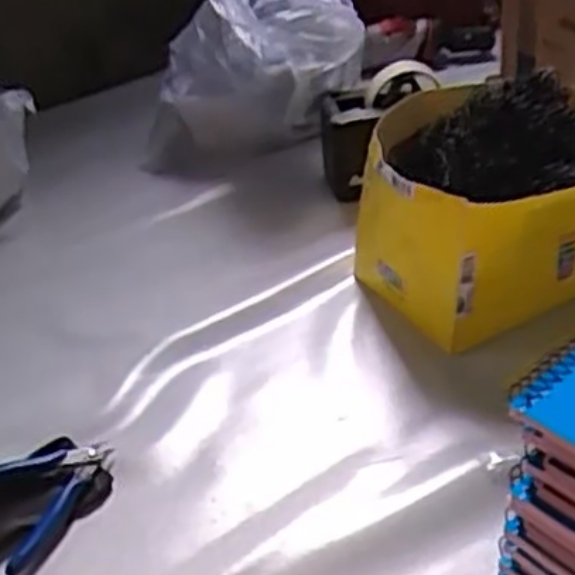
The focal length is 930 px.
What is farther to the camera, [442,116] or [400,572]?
[442,116]

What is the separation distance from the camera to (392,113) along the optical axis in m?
0.83

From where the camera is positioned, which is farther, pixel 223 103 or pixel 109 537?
pixel 223 103

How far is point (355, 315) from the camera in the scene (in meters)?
0.83

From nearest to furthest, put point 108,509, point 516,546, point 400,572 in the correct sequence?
point 516,546, point 400,572, point 108,509

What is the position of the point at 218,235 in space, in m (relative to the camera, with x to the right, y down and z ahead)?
(-0.066, -0.049, 0.923)

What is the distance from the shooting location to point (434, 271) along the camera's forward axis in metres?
0.76

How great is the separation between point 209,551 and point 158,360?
204 mm

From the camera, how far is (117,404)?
73.9 cm

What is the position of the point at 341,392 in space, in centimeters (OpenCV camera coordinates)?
(4.3, 8.3, 73.7)

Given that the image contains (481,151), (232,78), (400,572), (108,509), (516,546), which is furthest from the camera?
(232,78)

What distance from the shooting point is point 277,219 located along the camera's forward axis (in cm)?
94.3

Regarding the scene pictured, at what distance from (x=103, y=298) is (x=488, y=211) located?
35.7 centimetres

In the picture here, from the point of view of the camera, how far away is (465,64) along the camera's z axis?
1.23 metres

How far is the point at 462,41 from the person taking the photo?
1.21 m

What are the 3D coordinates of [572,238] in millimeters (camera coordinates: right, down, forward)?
(232, -40, 751)

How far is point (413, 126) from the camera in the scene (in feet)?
2.75

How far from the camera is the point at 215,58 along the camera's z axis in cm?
101.0

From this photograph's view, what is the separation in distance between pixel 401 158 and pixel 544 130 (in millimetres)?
133

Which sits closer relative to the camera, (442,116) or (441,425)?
(441,425)

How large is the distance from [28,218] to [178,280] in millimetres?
226

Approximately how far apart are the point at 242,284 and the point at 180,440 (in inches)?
7.82

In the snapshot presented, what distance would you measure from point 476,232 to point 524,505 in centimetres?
40.4
